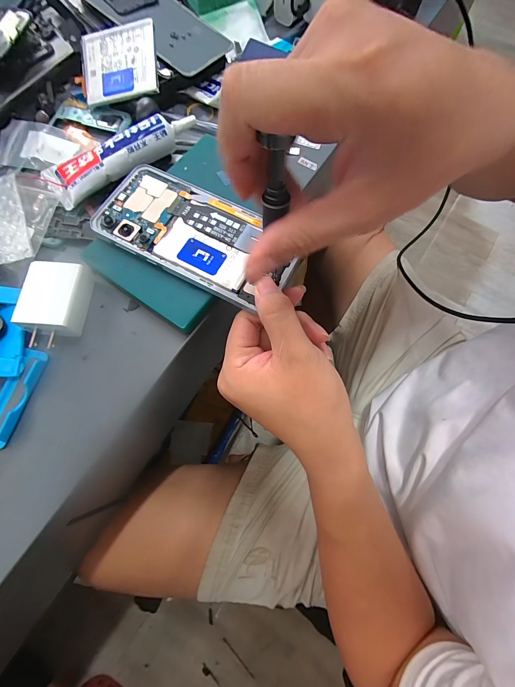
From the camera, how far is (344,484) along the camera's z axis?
0.20 m

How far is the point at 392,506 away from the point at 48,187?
45.8cm

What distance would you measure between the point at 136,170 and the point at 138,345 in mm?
150

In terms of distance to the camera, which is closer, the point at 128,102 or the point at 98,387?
the point at 98,387

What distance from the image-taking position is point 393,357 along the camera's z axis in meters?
0.46

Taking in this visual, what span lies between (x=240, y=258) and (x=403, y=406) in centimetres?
28.7

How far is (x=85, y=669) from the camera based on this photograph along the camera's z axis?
0.70 metres

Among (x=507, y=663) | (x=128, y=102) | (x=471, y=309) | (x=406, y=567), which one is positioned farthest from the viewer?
(x=471, y=309)

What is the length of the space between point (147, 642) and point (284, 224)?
1037 mm

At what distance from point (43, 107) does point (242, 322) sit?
0.31 metres

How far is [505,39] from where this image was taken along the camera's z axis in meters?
1.48

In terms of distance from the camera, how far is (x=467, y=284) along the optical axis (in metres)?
1.06

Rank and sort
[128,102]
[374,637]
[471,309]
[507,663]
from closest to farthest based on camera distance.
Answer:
[507,663], [374,637], [128,102], [471,309]

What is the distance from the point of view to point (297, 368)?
19.2 centimetres

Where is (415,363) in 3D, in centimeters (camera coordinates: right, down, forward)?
(23.9, 3.0, 45.1)

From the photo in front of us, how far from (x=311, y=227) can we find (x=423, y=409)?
0.992ft

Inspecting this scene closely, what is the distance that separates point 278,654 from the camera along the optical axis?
2.420 ft

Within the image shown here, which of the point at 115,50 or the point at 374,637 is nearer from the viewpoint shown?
the point at 374,637

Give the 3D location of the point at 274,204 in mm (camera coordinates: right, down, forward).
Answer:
(9, -73, 157)

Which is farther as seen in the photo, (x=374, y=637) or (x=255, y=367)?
(x=374, y=637)

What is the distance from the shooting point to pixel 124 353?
23.0 centimetres

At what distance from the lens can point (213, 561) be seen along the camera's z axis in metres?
0.34

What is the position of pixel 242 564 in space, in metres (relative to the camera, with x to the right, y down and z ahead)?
(-0.018, 0.258, 0.348)
